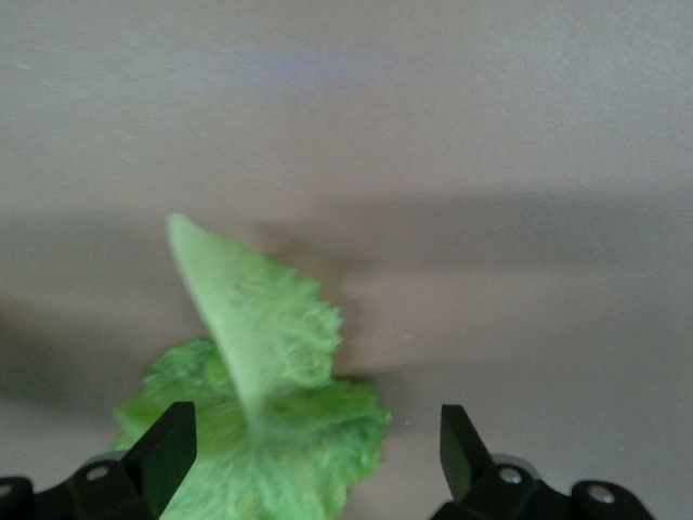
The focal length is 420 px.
<question>Which lies at a shorter distance from the camera: the spot at pixel [602, 464] or the spot at pixel [14, 273]?
1: the spot at pixel [14, 273]
2: the spot at pixel [602, 464]</question>
<answer>1</answer>
<question>Please tell me the depth of the spot at pixel [547, 473] as seen from the camera.
1: 3.7 in
2: 7.9 in
3: 35.0 in
4: 16.6 in</question>
<answer>2</answer>
<question>does the camera sit more than 9 in from the spot at pixel [354, 248]
1: No
2: Yes</question>
<answer>1</answer>
